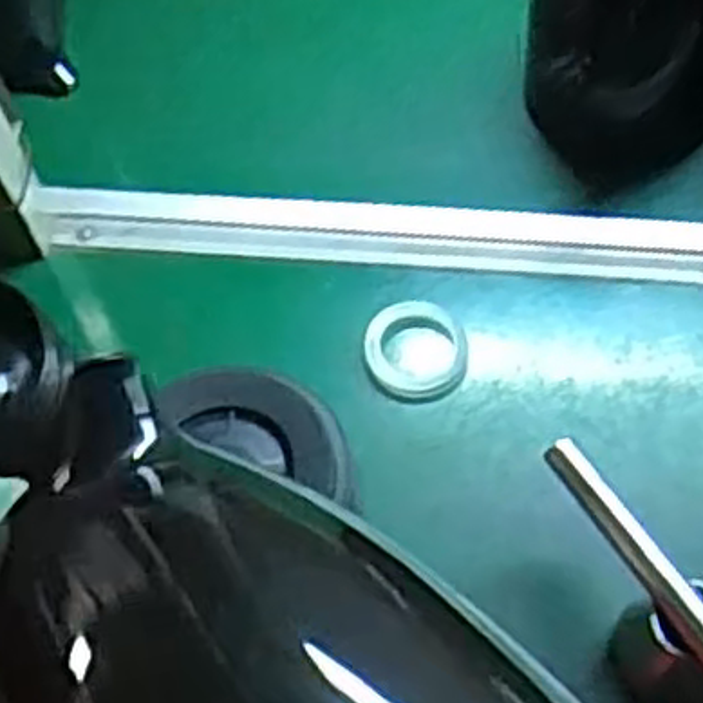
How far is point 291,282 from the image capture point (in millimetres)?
703

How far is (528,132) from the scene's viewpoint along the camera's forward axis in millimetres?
750

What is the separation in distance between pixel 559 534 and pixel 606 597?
41 millimetres

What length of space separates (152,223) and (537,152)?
0.240m

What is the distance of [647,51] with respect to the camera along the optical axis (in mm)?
688

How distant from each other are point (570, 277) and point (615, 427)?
0.097 m

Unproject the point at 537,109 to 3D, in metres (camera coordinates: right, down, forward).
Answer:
(0.114, -0.148, 0.722)

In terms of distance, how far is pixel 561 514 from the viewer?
2.032ft

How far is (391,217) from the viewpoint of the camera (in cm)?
71.5

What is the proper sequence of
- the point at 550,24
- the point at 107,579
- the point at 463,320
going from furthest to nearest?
the point at 463,320, the point at 550,24, the point at 107,579

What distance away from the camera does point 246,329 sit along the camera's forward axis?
0.691 meters

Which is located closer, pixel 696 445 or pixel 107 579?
pixel 107 579

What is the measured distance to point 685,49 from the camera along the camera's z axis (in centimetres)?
68.9

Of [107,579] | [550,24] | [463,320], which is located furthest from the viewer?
[463,320]

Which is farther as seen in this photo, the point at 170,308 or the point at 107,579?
the point at 170,308

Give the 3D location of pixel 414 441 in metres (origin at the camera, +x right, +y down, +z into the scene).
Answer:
(0.034, 0.048, 0.651)

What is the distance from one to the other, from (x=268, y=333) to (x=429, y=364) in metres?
0.094

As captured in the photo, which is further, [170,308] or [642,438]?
[170,308]

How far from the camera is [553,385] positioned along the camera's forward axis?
25.83 inches

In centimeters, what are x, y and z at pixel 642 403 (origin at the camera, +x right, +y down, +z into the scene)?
(15.8, 2.9, 64.7)

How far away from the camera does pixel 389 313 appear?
67.4 centimetres

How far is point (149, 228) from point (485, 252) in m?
0.203

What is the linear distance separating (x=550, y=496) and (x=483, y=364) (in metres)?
0.085
